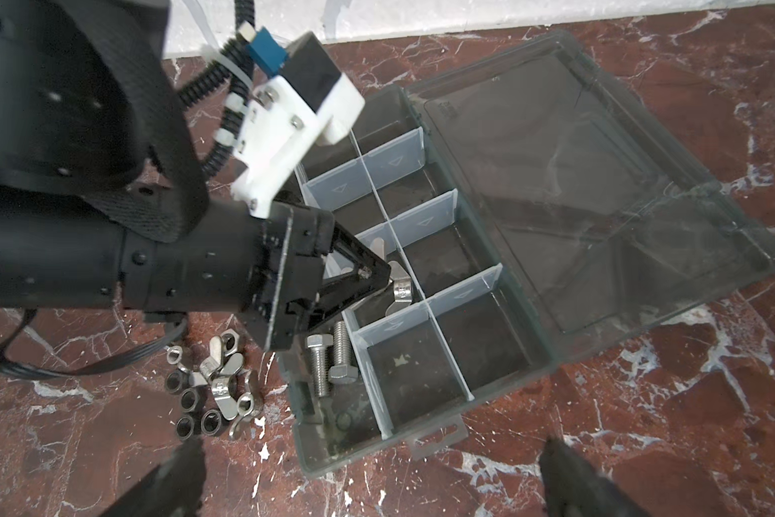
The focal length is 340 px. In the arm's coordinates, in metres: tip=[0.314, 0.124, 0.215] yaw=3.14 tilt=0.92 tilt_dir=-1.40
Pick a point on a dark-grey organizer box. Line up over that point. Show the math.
Dark-grey organizer box: at (560, 229)
Where the gripper would land: (416, 440)
Error right in the picture ≈ 0.142 m
Error up in the picture ≈ 0.163 m
Picture right, in the arm's axes = (cos(yaw), sin(yaw)) = (cos(3.14), sin(3.14)) = (-1.000, 0.002)
Picture up, in the arm's axes = (-sin(yaw), cos(yaw)) = (-0.002, -1.000)
Move = error right × picture right + error up × picture up = 0.142 × (-1.000, 0.002) + 0.163 × (-0.002, -1.000) = (-0.142, -0.163) m
Goal = tip + move = (0.314, 0.124) + (-0.142, -0.163) = (0.172, -0.039) m
Length of the move = √((-0.142)² + (-0.163)²) = 0.216 m
Already lined up (within 0.02 m)? 0.216 ≥ 0.02, so no
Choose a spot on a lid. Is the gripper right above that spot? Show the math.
Lid: at (617, 231)
Where the gripper would land: (416, 440)
Error right in the picture ≈ 0.188 m
Error up in the picture ≈ 0.155 m
Picture right, in the arm's axes = (cos(yaw), sin(yaw)) = (cos(3.14), sin(3.14)) = (-1.000, 0.002)
Picture up, in the arm's axes = (-sin(yaw), cos(yaw)) = (-0.002, -1.000)
Move = error right × picture right + error up × picture up = 0.188 × (-1.000, 0.002) + 0.155 × (-0.002, -1.000) = (-0.188, -0.155) m
Goal = tip + move = (0.314, 0.124) + (-0.188, -0.155) = (0.126, -0.031) m
Length of the move = √((-0.188)² + (-0.155)²) = 0.244 m
Lined up (within 0.02 m)? 0.244 ≥ 0.02, so no
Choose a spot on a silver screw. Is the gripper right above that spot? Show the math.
Silver screw: at (319, 363)
Where the gripper would land: (416, 440)
Error right in the picture ≈ -0.083 m
Error up in the picture ≈ 0.057 m
Picture right, in the arm's axes = (cos(yaw), sin(yaw)) = (cos(3.14), sin(3.14)) = (-1.000, 0.002)
Picture up, in the arm's axes = (-sin(yaw), cos(yaw)) = (-0.002, -1.000)
Move = error right × picture right + error up × picture up = -0.083 × (-1.000, 0.002) + 0.057 × (-0.002, -1.000) = (0.083, -0.057) m
Goal = tip + move = (0.314, 0.124) + (0.083, -0.057) = (0.397, 0.067) m
Length of the move = √(0.083² + (-0.057)²) = 0.101 m
Lined up (within 0.02 m)? 0.101 ≥ 0.02, so no
